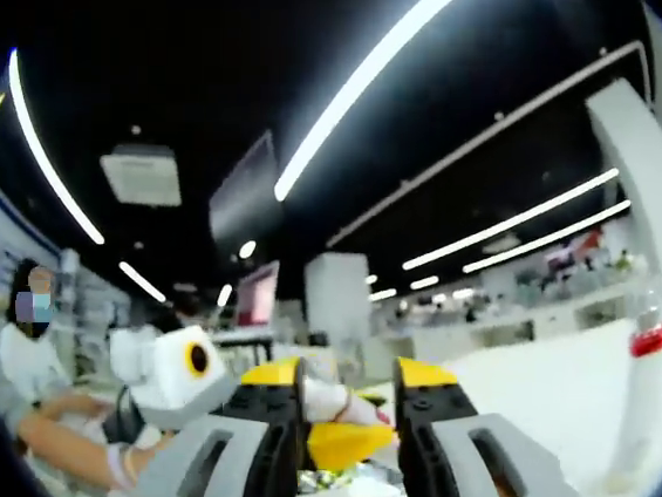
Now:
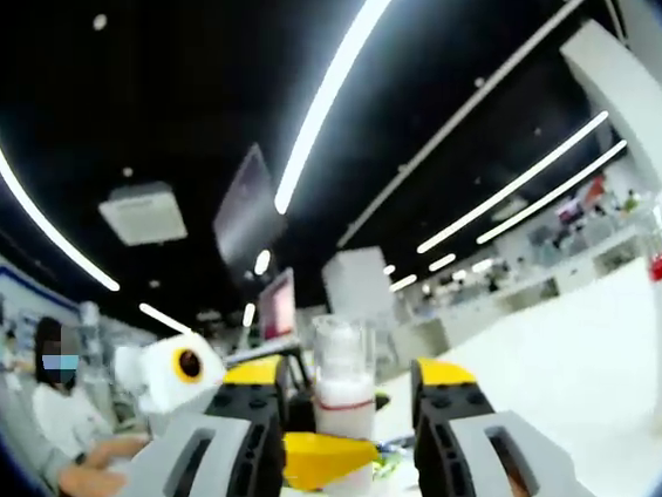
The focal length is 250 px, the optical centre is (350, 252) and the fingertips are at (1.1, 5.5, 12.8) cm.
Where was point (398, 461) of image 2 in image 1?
[356, 474]
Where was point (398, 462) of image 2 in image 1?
[356, 476]
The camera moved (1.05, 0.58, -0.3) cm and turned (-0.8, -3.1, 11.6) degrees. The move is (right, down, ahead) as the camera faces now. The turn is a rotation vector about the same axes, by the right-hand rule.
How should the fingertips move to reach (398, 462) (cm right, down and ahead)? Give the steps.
Same point in image 1: (356, 476)
Lens distortion: too large to triangulate
Depth ≈ 19.9 cm
Right of the camera ≈ 5.3 cm
Down from the camera ≈ 23.3 cm
From the fingertips = (right, down, depth) − fingertips = (5.3, 23.3, 19.9) − (1.1, 5.5, 12.8) = (4.2, 17.8, 7.1) cm
Between the fingers? no
